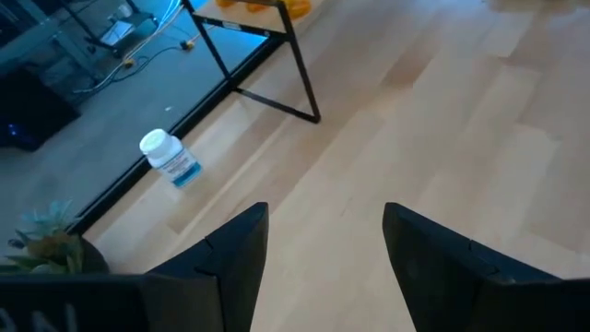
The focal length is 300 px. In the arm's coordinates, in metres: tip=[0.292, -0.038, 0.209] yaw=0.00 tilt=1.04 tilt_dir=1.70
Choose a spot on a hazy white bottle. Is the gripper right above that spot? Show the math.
Hazy white bottle: pixel (169, 160)
Where the gripper would land: below the picture
Error right in the picture ≈ -0.230 m
Error up in the picture ≈ 0.213 m
Picture right, in the arm's axes = (cos(yaw), sin(yaw)) = (cos(0.00), sin(0.00)) = (1.000, 0.000)
Picture up, in the arm's axes = (-sin(yaw), cos(yaw)) = (0.000, 1.000)
Move = error right × picture right + error up × picture up = -0.230 × (1.000, 0.000) + 0.213 × (0.000, 1.000) = (-0.230, 0.213) m
Target = tip + move = (0.292, -0.038) + (-0.230, 0.213) = (0.062, 0.175) m
Length of the move = √((-0.230)² + 0.213²) = 0.313 m
Lined up (within 0.02 m)? 0.313 ≥ 0.02, so no
